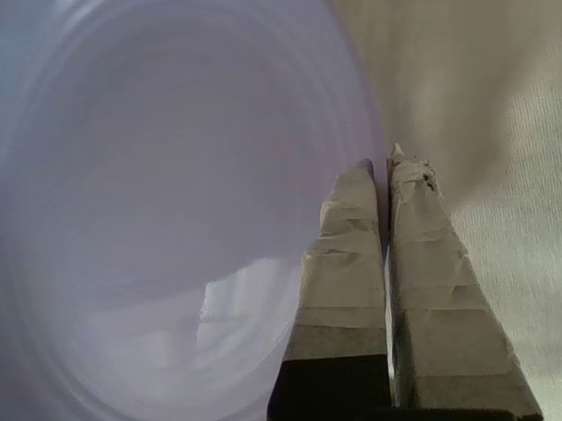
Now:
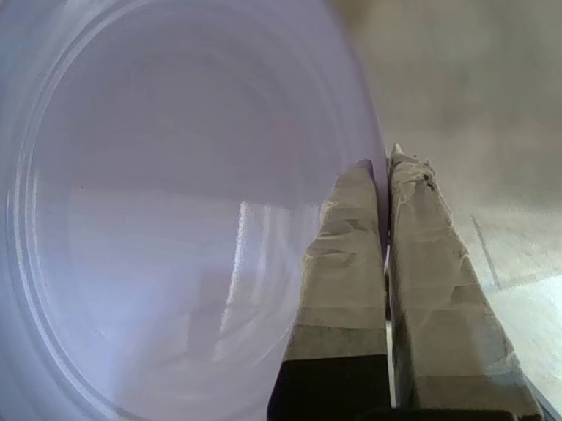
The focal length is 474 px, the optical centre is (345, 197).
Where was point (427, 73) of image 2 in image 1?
[523, 310]
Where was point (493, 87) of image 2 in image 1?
out of view
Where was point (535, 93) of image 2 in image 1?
out of view
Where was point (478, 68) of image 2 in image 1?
out of view
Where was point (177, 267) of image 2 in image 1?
out of view
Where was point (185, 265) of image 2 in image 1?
out of view
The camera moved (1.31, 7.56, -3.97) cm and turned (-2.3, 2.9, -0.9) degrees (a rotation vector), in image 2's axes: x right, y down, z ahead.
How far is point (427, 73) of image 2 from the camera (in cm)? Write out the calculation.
Match in image 1: (523, 310)
Lens distortion: small
Corrected for the turn = (523, 310) rotated by (2.3, -2.9, 0.9) degrees = (493, 291)
Shift in y = 291 − 73 = 218 px
Pixels from centre = 291 − 197 = 94 px
Depth = (focal length × move down − pixels from centre × move ahead) ÷ shift = (474 × 7.56 − 94 × (-3.97)) ÷ 218 = (3583.44 − (-373.18)) ÷ 218 = 3956.62 ÷ 218 = 18.1 cm
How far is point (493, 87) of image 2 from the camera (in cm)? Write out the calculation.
Match in image 1: out of view, so can't triangulate
Depth by eye ≈ 17.0 cm
